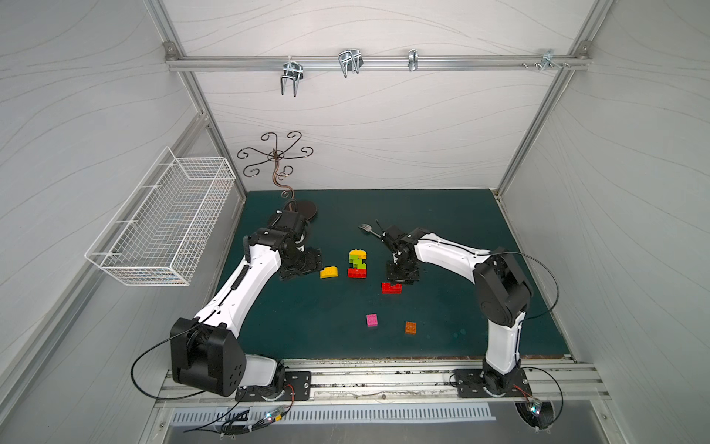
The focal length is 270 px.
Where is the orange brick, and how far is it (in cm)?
(411, 326), 84.1 cm
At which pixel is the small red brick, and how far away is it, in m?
(354, 273), 0.959 m
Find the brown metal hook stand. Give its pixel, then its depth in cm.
(307, 210), 114.1 cm
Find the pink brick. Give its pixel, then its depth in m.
(372, 320), 0.857 m
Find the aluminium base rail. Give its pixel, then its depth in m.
(553, 380), 0.688 m
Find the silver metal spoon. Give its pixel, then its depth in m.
(367, 228), 1.102 m
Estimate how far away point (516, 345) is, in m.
0.592
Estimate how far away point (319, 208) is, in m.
1.153
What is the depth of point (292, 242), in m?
0.609
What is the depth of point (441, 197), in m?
1.245
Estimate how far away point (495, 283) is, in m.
0.509
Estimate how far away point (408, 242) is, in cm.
68.2
